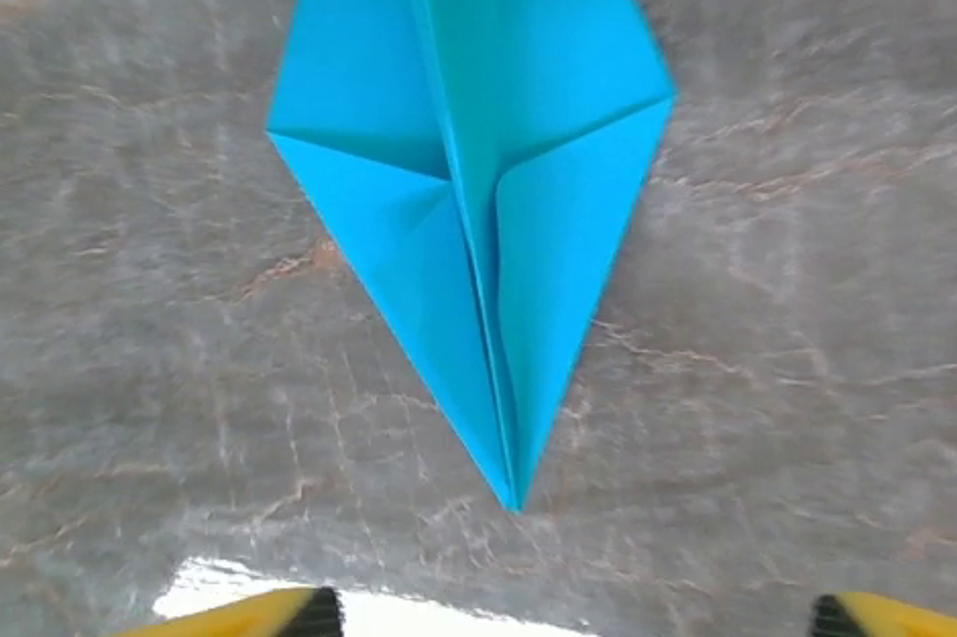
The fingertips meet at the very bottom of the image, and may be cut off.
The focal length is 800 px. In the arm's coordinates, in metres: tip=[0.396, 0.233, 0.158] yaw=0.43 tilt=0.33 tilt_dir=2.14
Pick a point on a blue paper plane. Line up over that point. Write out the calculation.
Blue paper plane: pixel (473, 102)
Going straight down, the gripper lands at: (599, 385)
Gap right in the picture: about -0.032 m
Gap up in the picture: about 0.079 m
Picture right, in the arm's axes = (cos(yaw), sin(yaw)) = (cos(0.43), sin(0.43)) = (0.909, 0.417)
Picture up, in the arm's axes = (-sin(yaw), cos(yaw)) = (-0.417, 0.909)
Move = gap right * picture right + gap up * picture up = -0.032 * (0.909, 0.417) + 0.079 * (-0.417, 0.909) = (-0.062, 0.058) m
Goal = tip + move = (0.396, 0.233) + (-0.062, 0.058) = (0.334, 0.291) m
Distance to move = sqrt((-0.062)^2 + 0.058^2) = 0.085 m
Lined up before the move (within 0.02 m)? 0.085 >= 0.02, so no
